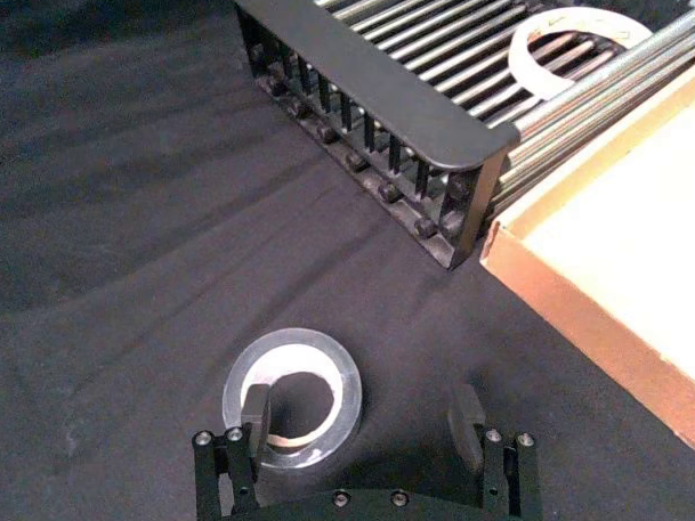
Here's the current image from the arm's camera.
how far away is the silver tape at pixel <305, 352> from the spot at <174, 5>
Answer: approx 0.376 meters
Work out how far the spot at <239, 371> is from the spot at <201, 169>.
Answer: Best guess: 0.156 meters.
